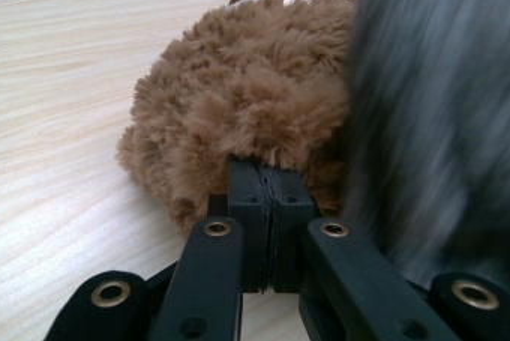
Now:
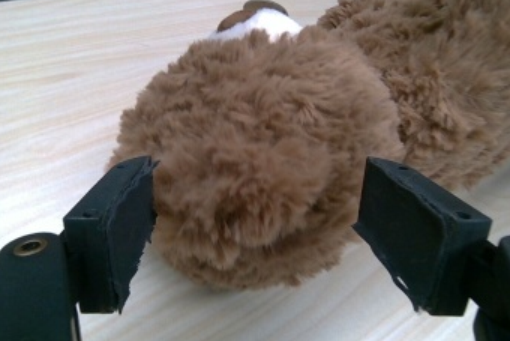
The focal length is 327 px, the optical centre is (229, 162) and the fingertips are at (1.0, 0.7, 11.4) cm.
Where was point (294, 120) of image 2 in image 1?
[314, 70]
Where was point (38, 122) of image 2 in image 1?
[49, 107]
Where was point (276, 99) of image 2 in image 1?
[296, 50]
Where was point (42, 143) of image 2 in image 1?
[53, 127]
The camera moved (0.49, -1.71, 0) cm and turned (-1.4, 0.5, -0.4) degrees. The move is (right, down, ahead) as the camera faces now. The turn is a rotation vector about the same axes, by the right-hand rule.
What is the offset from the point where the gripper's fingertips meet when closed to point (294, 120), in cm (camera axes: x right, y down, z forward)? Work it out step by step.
Match in image 1: (314, 70)
Lens distortion: small
Without the rotation = (314, 70) rotated by (1.4, -0.5, 0.4) degrees = (312, 62)
Disparity in y = 62 - 120 = -58 px
Pixels from centre = 62 - 162 = -100 px
Depth = (focal length * move down - pixels from centre * move ahead) / disparity = (327 * (-1.71) - (-100) * 0) / (-58) = (-559.17 - 0) / (-58) = -559.17 / (-58) = 9.6 cm
Right of the camera = (x - centre x) * depth / focal length = (294 - 229) * 9.6 / 327 = 1.9 cm
Down from the camera = (y - centre y) * depth / focal length = (120 - 162) * 9.6 / 327 = -1.2 cm
Offset = (right, down, depth) - fingertips = (1.9, -1.2, 9.6) - (1.0, 0.7, 11.4) = (0.9, -1.9, -1.8) cm
Between the fingers? no
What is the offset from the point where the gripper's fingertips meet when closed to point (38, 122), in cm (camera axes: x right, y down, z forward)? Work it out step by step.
Match in image 1: (49, 107)
Lens distortion: small
Without the rotation = (49, 107) rotated by (1.4, -0.5, 0.4) degrees = (45, 97)
Disparity in y = 97 - 122 = -25 px
Pixels from centre = 97 - 162 = -65 px
Depth = (focal length * move down - pixels from centre * move ahead) / disparity = (327 * (-1.71) - (-65) * 0) / (-25) = (-559.17 - 0) / (-25) = -559.17 / (-25) = 22.4 cm
Right of the camera = (x - centre x) * depth / focal length = (38 - 229) * 22.4 / 327 = -13.1 cm
Down from the camera = (y - centre y) * depth / focal length = (122 - 162) * 22.4 / 327 = -2.7 cm
Offset = (right, down, depth) - fingertips = (-13.1, -2.7, 22.4) - (1.0, 0.7, 11.4) = (-14.1, -3.4, 11.0) cm
Between the fingers? no
